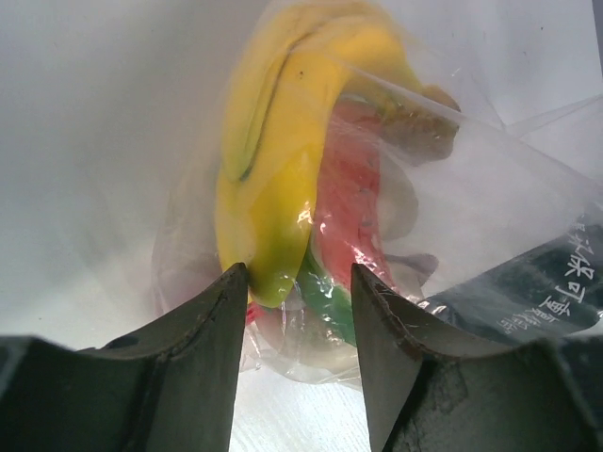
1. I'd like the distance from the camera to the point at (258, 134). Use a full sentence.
The depth of the point at (258, 134) is 14.3cm.
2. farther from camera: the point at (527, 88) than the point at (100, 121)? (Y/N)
Y
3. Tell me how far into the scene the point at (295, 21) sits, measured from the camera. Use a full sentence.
Relative to the camera, the point at (295, 21) sits at a depth of 15.7cm.
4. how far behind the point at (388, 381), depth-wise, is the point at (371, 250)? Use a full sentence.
Relative to the camera, the point at (371, 250) is deeper than the point at (388, 381) by 7.9cm.
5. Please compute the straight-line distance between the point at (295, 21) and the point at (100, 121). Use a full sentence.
The estimated distance from the point at (100, 121) to the point at (295, 21) is 9.9cm.
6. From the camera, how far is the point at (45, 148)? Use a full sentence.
The point at (45, 148) sits 15.7cm from the camera.
